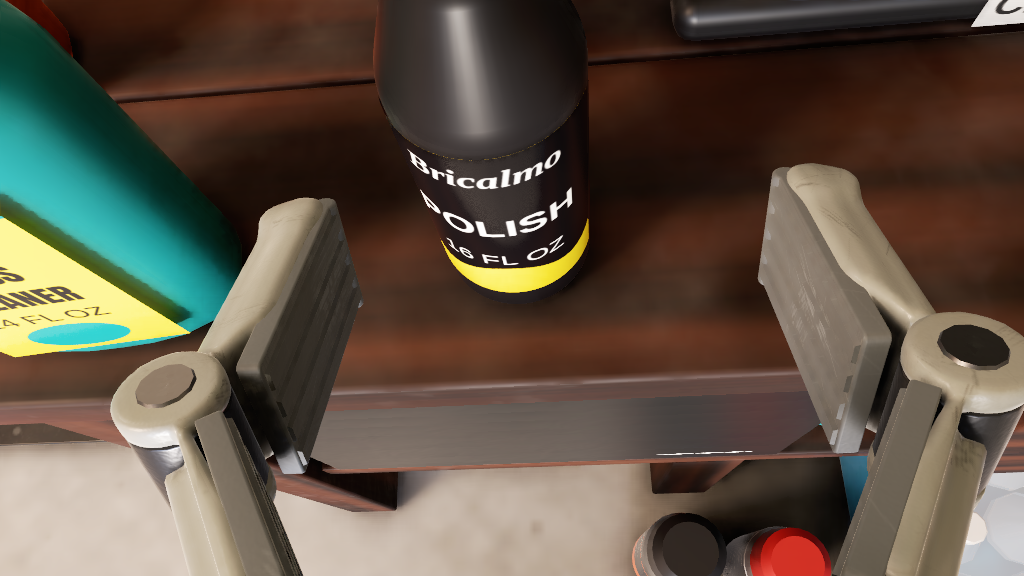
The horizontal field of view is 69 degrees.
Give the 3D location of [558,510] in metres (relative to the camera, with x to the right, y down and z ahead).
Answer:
(0.053, 0.254, 0.859)

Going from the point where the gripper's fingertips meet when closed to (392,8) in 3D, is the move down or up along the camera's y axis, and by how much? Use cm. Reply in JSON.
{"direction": "up", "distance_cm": 4.9}

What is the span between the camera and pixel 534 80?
156 mm

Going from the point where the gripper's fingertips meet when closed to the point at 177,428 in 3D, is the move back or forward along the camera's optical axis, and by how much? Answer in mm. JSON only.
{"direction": "back", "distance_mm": 40}

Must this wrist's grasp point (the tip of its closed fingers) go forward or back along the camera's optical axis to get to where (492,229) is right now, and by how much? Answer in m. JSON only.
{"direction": "forward", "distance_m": 0.065}

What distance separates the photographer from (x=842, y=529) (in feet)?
2.697

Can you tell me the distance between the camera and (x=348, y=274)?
5.57 inches

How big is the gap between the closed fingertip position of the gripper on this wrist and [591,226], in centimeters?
13.5

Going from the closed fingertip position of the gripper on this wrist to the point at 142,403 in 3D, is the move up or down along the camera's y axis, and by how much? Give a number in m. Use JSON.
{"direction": "down", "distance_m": 0.020}

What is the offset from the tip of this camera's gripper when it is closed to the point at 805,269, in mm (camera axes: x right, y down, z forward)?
(38, 2, -20)

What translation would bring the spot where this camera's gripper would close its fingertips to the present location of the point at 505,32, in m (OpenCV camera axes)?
(-0.009, -0.044, 0.009)

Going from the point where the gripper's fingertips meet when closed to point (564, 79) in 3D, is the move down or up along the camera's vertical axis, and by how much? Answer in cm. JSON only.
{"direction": "up", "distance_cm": 4.0}

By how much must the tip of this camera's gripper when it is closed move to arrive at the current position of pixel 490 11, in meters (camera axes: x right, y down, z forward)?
(-0.012, -0.047, 0.005)

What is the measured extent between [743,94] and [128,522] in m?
0.902

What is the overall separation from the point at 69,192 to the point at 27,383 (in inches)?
4.74

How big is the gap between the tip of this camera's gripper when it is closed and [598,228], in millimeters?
135

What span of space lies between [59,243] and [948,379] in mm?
201

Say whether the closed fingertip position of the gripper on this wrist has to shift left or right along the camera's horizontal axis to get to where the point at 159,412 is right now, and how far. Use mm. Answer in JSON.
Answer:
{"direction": "left", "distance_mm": 53}

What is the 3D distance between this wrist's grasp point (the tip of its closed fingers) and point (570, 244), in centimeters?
9.4

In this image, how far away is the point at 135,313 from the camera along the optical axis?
23.2cm
